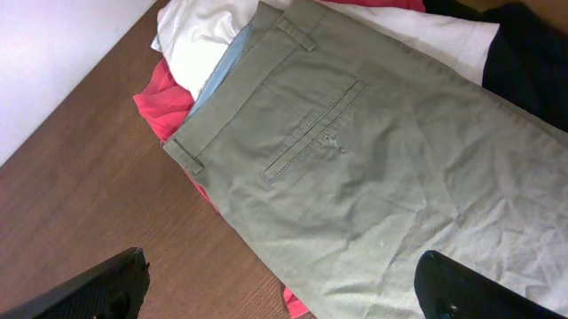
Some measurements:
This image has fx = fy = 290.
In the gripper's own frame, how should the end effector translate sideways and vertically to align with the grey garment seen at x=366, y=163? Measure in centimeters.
It's 7.7 centimeters right and 4.4 centimeters down.
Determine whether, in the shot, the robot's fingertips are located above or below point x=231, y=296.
In the shot, the robot's fingertips are above point x=231, y=296.
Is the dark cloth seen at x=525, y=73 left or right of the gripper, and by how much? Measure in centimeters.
Close to 22.8 centimeters right.
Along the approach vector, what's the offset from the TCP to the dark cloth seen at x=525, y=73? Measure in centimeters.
About 20.6 centimeters, forward only.
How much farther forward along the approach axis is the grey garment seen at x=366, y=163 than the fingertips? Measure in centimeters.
About 16.9 centimeters.
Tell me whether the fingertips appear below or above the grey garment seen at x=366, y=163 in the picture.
In the picture, the fingertips are below the grey garment seen at x=366, y=163.
